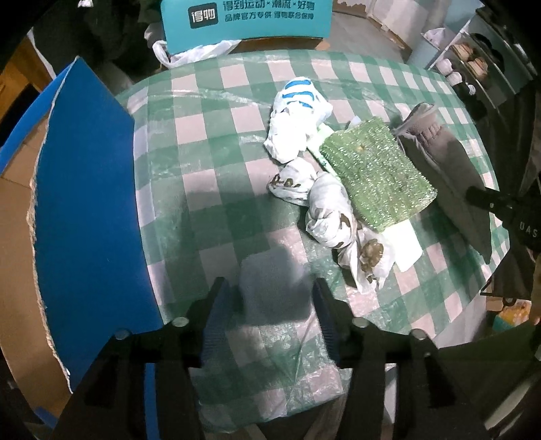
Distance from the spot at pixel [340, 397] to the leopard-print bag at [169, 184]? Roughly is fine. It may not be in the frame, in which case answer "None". None
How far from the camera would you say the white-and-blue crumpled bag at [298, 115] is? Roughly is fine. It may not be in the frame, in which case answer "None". approx. 162 millimetres
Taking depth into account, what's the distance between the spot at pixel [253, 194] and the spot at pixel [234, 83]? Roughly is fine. approx. 140 millimetres
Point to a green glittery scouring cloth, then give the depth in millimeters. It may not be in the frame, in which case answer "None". [375, 173], 160 millimetres
